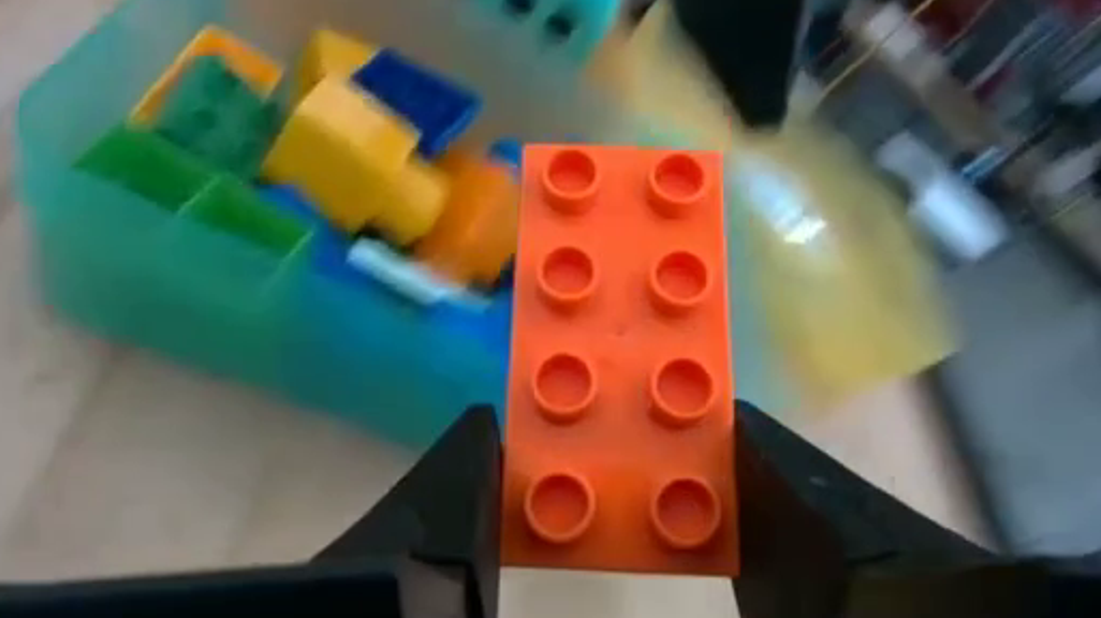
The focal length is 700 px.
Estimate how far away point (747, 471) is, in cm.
8.6
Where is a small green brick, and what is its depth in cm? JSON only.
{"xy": [217, 119], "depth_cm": 21.6}
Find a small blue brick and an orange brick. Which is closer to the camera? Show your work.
Small blue brick: at (421, 97), depth ≈ 25.9 cm
Orange brick: at (617, 494), depth ≈ 8.8 cm
Depths: 8.8 < 25.9
Closer: orange brick
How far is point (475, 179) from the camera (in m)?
0.255
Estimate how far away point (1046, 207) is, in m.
2.920
